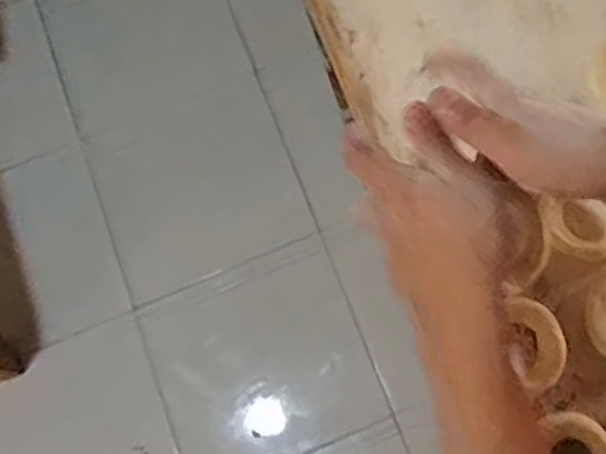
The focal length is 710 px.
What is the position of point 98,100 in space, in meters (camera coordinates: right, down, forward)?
(-0.483, -0.313, 1.891)

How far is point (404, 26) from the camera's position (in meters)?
0.548

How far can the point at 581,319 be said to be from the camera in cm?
46.0

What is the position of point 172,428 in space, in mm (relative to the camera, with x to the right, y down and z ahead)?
(-245, 400, 1498)

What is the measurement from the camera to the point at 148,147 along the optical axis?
192.3 centimetres

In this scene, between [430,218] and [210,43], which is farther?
[210,43]

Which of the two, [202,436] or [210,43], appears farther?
[210,43]

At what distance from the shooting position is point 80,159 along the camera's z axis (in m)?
1.880

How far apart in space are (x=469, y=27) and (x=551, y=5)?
0.224 feet

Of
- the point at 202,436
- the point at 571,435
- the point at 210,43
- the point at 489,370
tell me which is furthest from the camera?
the point at 210,43

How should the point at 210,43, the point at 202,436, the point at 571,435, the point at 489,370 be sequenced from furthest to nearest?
1. the point at 210,43
2. the point at 202,436
3. the point at 571,435
4. the point at 489,370

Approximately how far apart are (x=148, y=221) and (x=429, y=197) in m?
1.585

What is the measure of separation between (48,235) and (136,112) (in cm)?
36.5

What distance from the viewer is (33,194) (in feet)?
6.044

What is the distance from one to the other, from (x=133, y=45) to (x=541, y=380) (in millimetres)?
1651

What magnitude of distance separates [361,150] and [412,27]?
0.167 metres

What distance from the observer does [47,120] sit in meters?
1.852

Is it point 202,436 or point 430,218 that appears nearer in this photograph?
point 430,218

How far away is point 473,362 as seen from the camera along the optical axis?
1.223ft

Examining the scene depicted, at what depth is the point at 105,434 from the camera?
1.487 m

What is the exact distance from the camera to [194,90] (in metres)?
1.939

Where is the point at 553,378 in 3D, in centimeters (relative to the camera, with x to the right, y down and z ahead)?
(16.8, 10.1, 45.4)

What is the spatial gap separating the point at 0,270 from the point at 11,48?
20.27 inches
